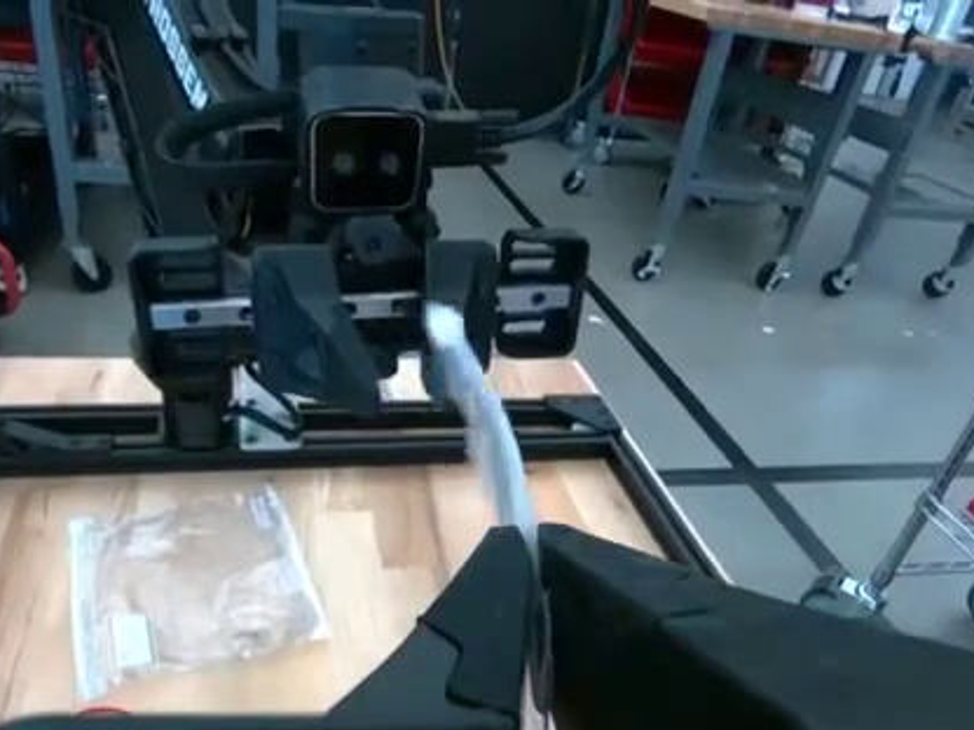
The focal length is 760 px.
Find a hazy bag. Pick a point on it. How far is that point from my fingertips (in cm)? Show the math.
Where the fingertips would meet: at (520, 556), depth ≈ 10.9 cm
Hazy bag: at (193, 588), depth ≈ 51.7 cm
Forward = object depth - fingertip depth = 51.7 - 10.9 = 40.8 cm
Right of the fingertips ≈ -18.4 cm
Down from the fingertips ≈ 9.2 cm
Distance = sqrt(forward^2 + right^2 + down^2) = sqrt(40.8^2 + (-18.4)^2 + 9.2^2) = 45.7 cm
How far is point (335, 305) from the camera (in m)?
0.270
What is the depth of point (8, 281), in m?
1.954
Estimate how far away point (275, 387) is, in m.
0.296
